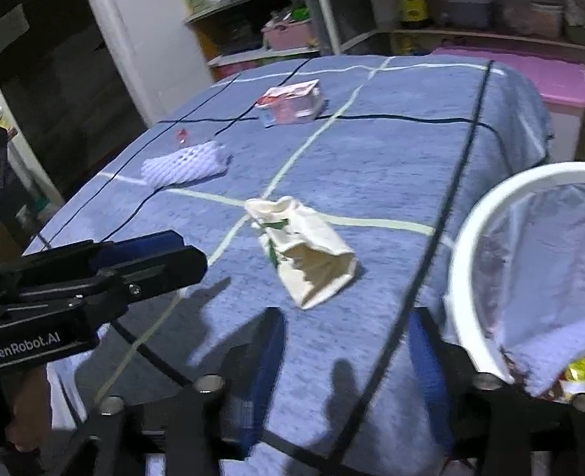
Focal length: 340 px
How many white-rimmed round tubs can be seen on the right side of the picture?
Just one
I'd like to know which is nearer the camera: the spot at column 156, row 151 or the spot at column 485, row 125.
Between the spot at column 156, row 151 and the spot at column 485, row 125, the one closer to the camera is the spot at column 485, row 125.
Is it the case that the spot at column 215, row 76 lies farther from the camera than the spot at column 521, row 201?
Yes
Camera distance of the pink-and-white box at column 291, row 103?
The camera sees the pink-and-white box at column 291, row 103 at a depth of 0.38 m.
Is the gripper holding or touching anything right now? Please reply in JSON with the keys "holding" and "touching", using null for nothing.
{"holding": null, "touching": null}
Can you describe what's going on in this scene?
A black gripper reaches over a table covered with a blue-grey cloth patterned with dark and pale lines. On the cloth are an open, mostly white packet, a crumpled whitish item and a small box, with part of a white-rimmed tub at the right. Shelves or storage with various containers can be seen in the background.
